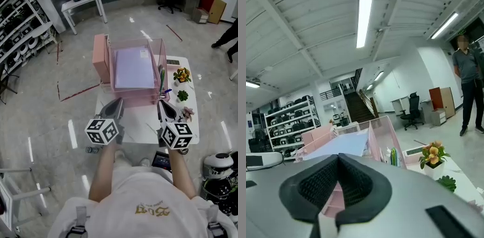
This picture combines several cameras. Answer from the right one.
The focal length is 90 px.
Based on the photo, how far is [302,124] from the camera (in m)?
2.571

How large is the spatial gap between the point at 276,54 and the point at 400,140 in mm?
3818

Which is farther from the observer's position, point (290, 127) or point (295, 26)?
point (290, 127)

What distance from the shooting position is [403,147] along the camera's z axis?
7.329 ft

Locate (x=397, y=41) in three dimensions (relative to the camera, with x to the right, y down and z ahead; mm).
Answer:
(1281, -2573, 2641)

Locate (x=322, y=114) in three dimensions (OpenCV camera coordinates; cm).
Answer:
(-149.5, -14.4, 303.4)

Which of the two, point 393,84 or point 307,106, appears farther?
point 393,84

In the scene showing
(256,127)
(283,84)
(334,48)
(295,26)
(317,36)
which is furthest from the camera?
(256,127)

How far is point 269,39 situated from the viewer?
0.757m

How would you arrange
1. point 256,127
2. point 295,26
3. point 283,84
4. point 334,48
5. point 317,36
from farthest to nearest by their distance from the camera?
point 256,127 > point 283,84 > point 334,48 > point 317,36 > point 295,26

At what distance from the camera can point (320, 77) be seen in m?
2.915

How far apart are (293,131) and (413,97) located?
4259mm

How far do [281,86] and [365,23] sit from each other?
359.4cm

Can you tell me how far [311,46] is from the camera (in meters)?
1.408

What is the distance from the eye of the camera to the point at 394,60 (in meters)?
3.713

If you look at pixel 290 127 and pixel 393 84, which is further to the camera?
pixel 393 84

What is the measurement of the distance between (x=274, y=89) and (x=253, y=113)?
434.7 cm

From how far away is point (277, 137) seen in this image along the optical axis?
8.027ft

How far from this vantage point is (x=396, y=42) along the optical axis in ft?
8.838

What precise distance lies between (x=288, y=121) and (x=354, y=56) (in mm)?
3314

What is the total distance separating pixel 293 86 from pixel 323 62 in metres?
1.616

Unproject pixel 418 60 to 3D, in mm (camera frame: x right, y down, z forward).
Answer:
(1910, -1861, 2751)

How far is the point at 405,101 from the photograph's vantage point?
12.922 ft
